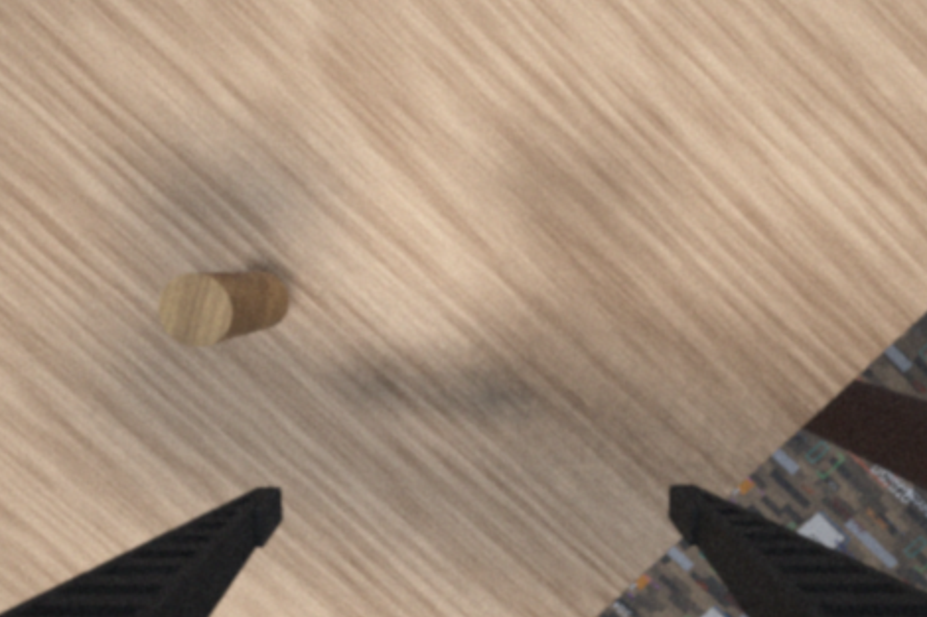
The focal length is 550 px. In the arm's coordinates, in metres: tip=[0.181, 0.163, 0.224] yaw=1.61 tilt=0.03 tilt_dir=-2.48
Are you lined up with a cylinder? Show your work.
Cylinder: pixel (221, 306)
Going straight down, the gripper lands at: (476, 393)
Offset right in the image ≈ -0.094 m
Offset up in the image ≈ 0.049 m
Image right, in the arm's axes = (cos(yaw), sin(yaw)) = (cos(1.61), sin(1.61)) = (-0.039, 0.999)
Image up, in the arm's axes = (-sin(yaw), cos(yaw)) = (-0.999, -0.039)
Move = offset right * image right + offset up * image up = -0.094 * (-0.039, 0.999) + 0.049 * (-0.999, -0.039) = (-0.045, -0.096) m
New position = tip + move = (0.181, 0.163) + (-0.045, -0.096) = (0.136, 0.067) m
Length of the move = sqrt((-0.045)^2 + (-0.096)^2) = 0.106 m
Lined up (within 0.02 m)? 0.106 >= 0.02, so no
